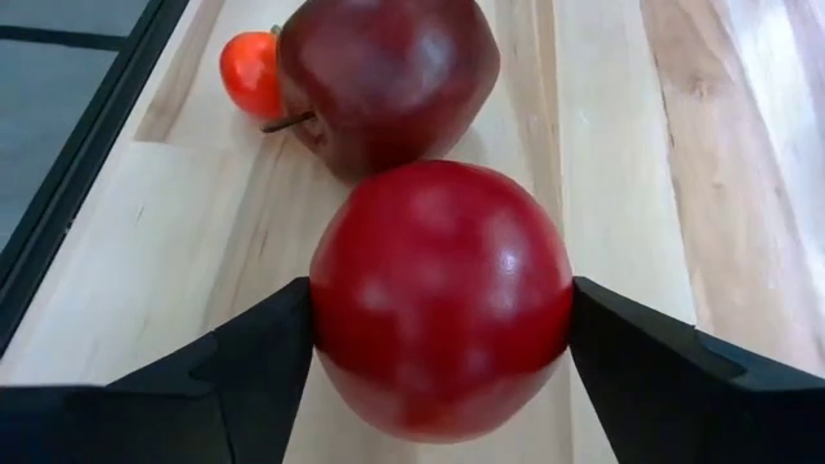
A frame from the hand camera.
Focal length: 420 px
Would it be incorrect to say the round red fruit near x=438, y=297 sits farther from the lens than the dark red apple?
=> yes
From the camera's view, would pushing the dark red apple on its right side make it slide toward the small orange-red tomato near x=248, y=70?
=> yes
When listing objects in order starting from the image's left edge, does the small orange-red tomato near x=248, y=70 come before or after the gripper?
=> before
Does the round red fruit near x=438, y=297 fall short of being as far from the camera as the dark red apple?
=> yes
